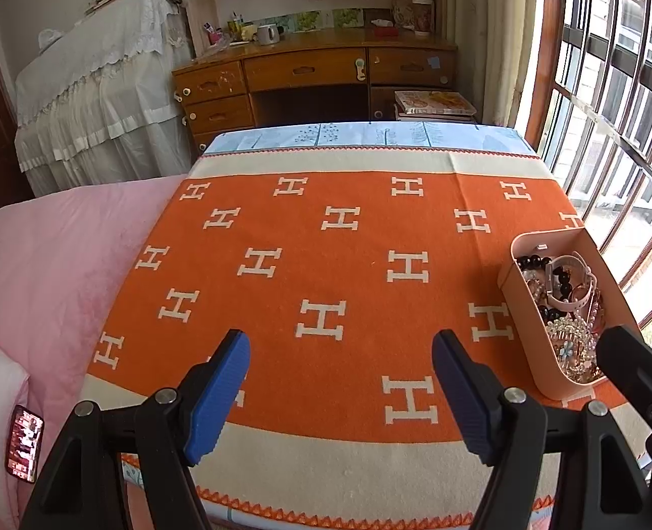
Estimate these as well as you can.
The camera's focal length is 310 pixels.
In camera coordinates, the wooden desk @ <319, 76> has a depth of 104.6 cm.
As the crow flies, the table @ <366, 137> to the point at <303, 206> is 22.1 cm.
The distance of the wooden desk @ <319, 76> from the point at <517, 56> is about 76.0 cm.
